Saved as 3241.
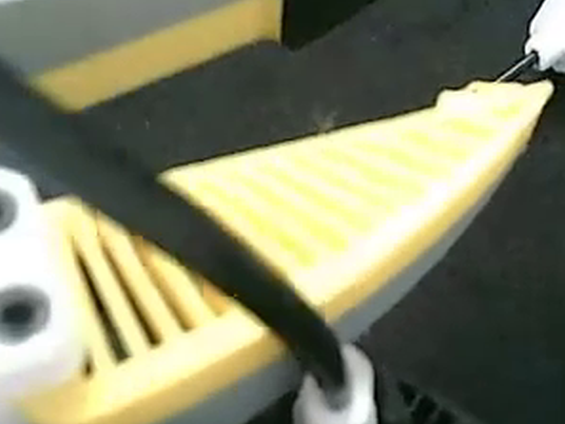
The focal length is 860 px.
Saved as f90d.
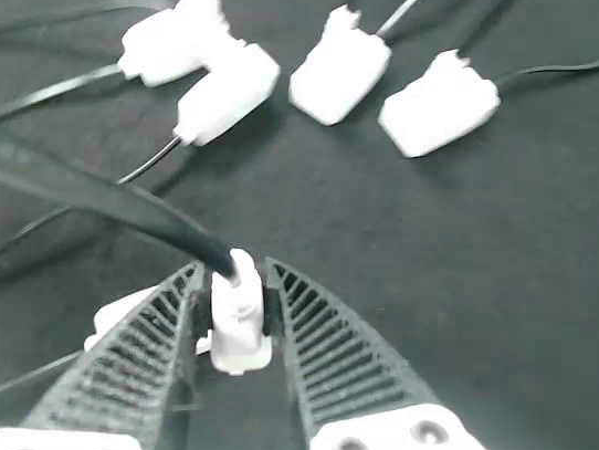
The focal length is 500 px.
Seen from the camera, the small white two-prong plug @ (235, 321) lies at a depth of 118 mm.
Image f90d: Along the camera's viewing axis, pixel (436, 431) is 81 mm out.
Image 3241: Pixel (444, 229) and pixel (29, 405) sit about 45 mm from each other.
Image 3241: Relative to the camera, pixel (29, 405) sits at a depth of 68 mm.
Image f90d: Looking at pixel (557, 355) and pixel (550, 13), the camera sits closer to pixel (557, 355).
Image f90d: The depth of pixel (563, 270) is 240 mm.
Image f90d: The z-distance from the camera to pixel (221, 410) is 205 mm.
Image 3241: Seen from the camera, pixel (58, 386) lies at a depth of 69 mm.
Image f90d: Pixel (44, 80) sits 258 mm from the camera.
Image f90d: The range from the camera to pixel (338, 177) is 249 mm.
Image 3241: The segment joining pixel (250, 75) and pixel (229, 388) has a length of 204 mm.
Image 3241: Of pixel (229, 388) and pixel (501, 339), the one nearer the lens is pixel (229, 388).
